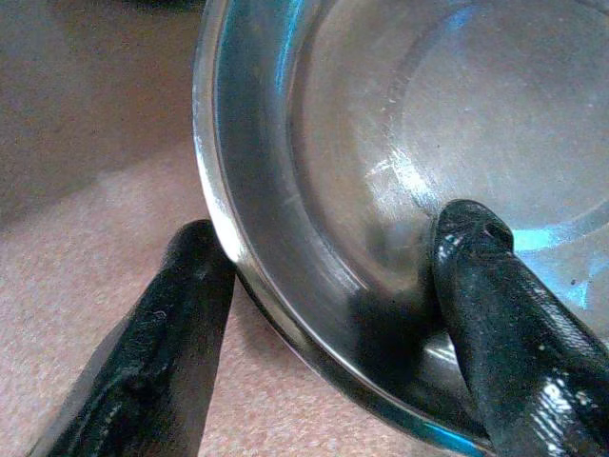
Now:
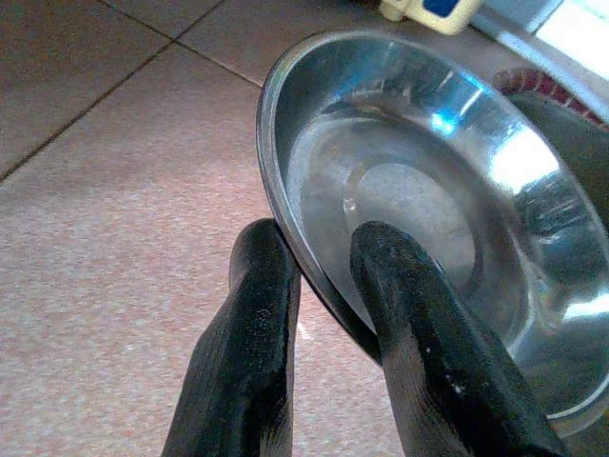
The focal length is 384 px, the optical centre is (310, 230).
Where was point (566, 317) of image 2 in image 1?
out of view
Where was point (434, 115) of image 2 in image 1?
out of view
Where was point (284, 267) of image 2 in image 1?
on the gripper
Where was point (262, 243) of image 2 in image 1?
on the gripper
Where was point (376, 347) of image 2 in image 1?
on the gripper
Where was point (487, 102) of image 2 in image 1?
out of view
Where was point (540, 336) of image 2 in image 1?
out of view
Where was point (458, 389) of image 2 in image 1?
on the gripper
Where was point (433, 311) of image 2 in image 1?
on the gripper
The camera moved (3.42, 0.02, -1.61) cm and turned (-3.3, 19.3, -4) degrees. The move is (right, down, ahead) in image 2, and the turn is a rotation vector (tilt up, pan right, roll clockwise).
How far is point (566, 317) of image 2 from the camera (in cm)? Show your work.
In image 1: out of view, so can't triangulate
Estimated depth ≈ 15.5 cm
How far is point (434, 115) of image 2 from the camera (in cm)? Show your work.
In image 1: out of view, so can't triangulate
Estimated depth ≈ 18.7 cm
